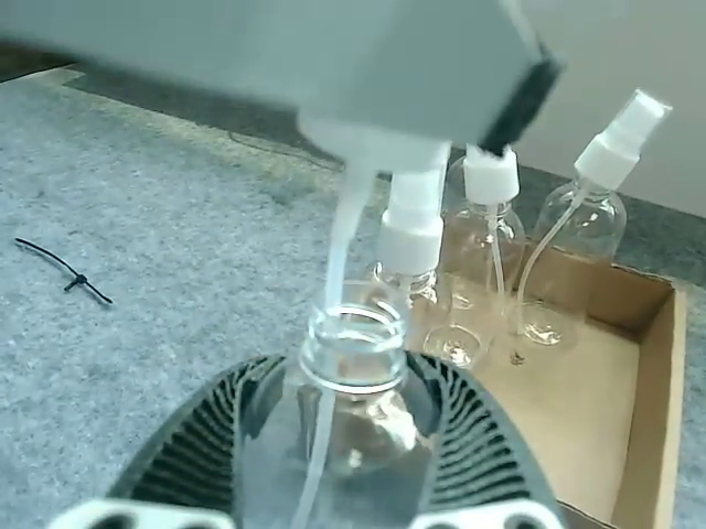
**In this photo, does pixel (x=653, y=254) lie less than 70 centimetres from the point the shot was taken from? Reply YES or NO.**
YES

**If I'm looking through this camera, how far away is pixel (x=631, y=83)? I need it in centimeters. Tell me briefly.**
Estimated at 38.5 centimetres.

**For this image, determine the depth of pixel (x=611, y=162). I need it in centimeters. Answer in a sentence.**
Its depth is about 22.3 centimetres.

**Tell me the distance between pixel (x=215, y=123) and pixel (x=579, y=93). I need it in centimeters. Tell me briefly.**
Best guess: 34.5 centimetres.

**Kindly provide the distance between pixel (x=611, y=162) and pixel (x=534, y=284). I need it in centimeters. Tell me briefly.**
Around 8.8 centimetres.

